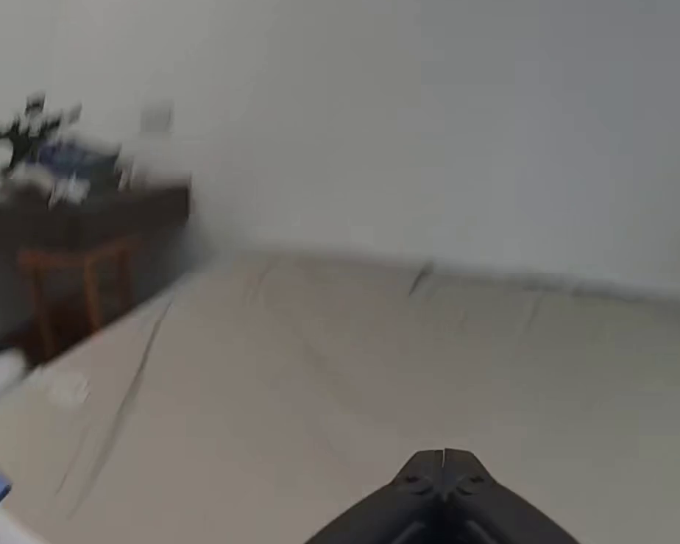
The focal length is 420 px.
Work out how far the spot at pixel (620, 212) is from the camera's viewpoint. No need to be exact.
roughly 119 centimeters
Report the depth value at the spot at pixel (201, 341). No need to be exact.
roughly 91 centimeters
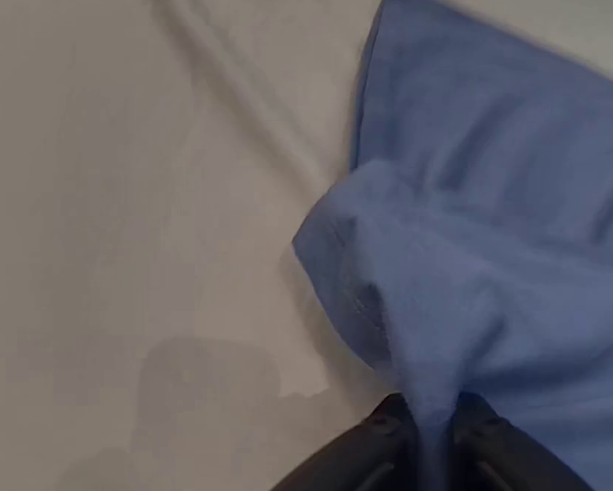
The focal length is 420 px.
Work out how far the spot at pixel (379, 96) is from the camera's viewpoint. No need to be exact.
roughly 22 centimeters
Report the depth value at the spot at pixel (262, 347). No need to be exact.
roughly 16 centimeters
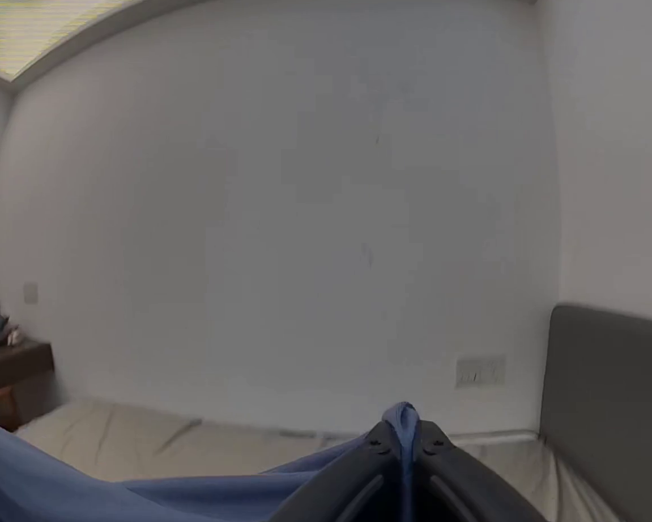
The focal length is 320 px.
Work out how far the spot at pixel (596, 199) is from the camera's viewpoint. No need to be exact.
roughly 70 centimeters
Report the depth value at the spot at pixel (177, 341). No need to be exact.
roughly 112 centimeters
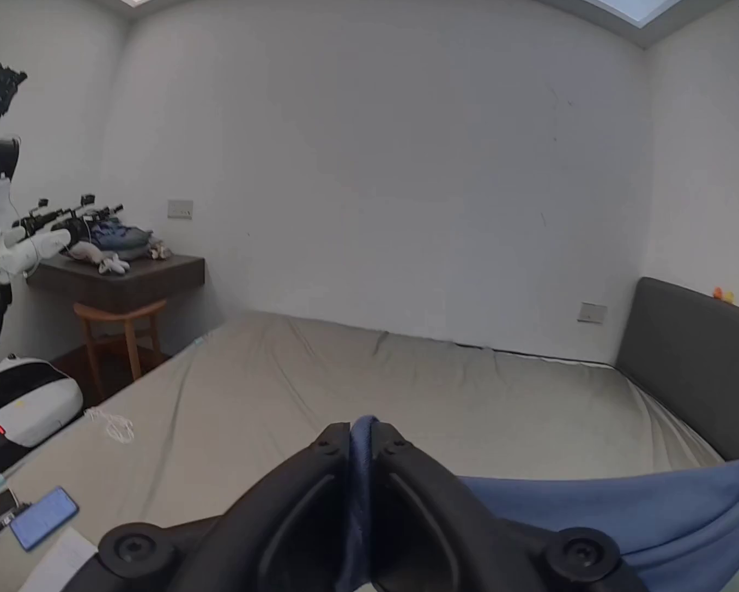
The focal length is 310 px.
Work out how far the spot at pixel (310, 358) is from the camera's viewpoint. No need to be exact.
roughly 110 centimeters
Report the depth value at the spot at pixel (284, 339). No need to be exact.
roughly 122 centimeters
